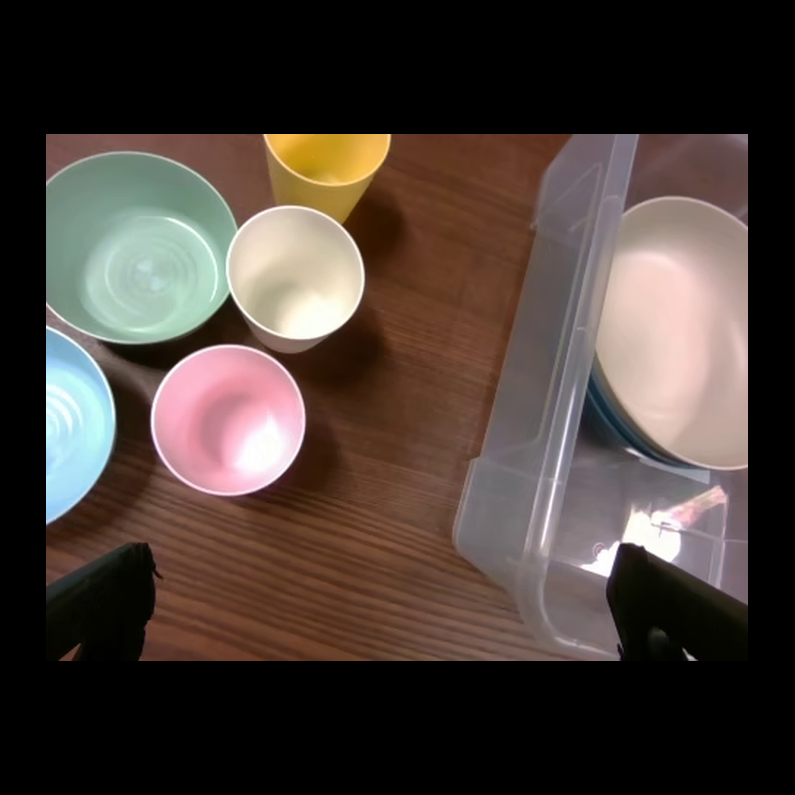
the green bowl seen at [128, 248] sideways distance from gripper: left 6.9 inches
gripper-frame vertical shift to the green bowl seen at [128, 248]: up 0.9 inches
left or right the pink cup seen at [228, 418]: left
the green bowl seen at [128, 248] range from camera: 12.6 inches
